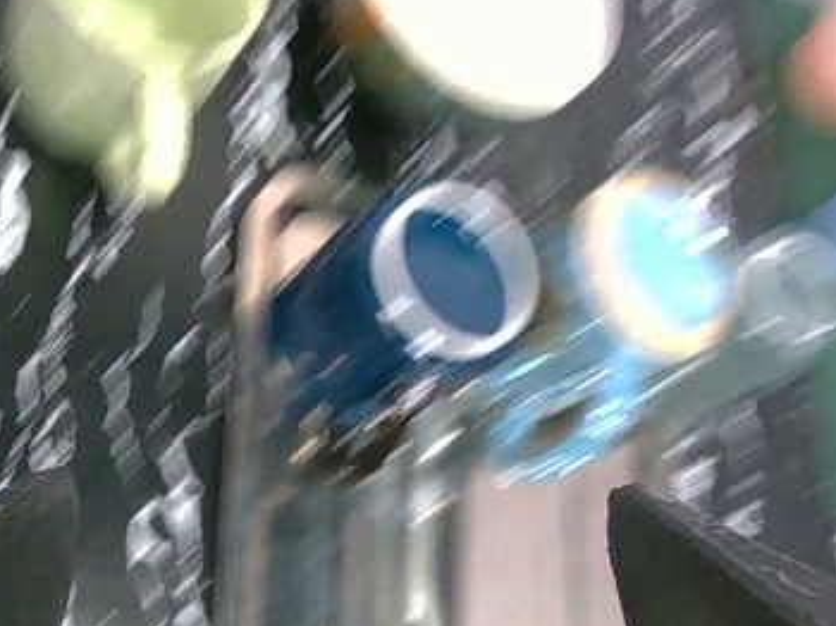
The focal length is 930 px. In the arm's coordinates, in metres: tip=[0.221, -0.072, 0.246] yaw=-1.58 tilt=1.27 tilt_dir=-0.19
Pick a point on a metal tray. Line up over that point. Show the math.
Metal tray: pixel (416, 579)
Spot straight below the gripper: (33, 624)
Offset right in the image ≈ 0.164 m
Offset up in the image ≈ 0.030 m
Image right, in the arm's axes = (cos(yaw), sin(yaw)) = (cos(-1.58), sin(-1.58)) = (-0.009, -1.000)
Image up, in the arm's axes = (-sin(yaw), cos(yaw)) = (1.000, -0.009)
Move = offset right × image right + offset up × image up = 0.164 × (-0.009, -1.000) + 0.030 × (1.000, -0.009) = (0.029, -0.164) m
New position = tip + move = (0.221, -0.072) + (0.029, -0.164) = (0.250, -0.236) m
Length of the move = √(0.029² + (-0.164)²) = 0.167 m
Lined up to begin with (within 0.02 m)? 0.167 ≥ 0.02, so no
